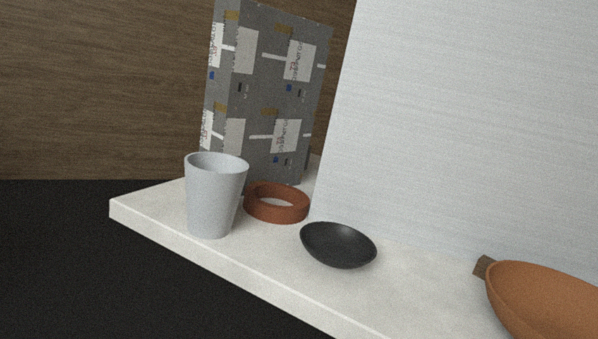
Q: is the cup at (212,192) nearer to camera compared to the box at (263,88)
Yes or no?
A: yes
Q: What's the distance to the bowl at (337,245) from the camera position? Round it. Reply in plain English.
A: Maybe 17 inches.
Q: What's the 3D distance the bowl at (337,245) to the cup at (212,192)? Round it. Reply in plain English.
A: Best guess: 7 inches.
Q: Looking at this photo, is the surface at (366,153) farther from the camera than the surface at (455,295)? Yes or no?
A: yes
Q: What's the distance to the surface at (348,134) from the camera position? Round it. Reply in plain English.
A: Around 18 inches.
Q: Distance from the box at (263,88) to the surface at (472,250)? Round it. Reply in plain English.
A: About 15 inches, straight-line.
Q: distance camera the surface at (376,213)
Round it. Reply in plain English.
A: Depth: 19 inches.
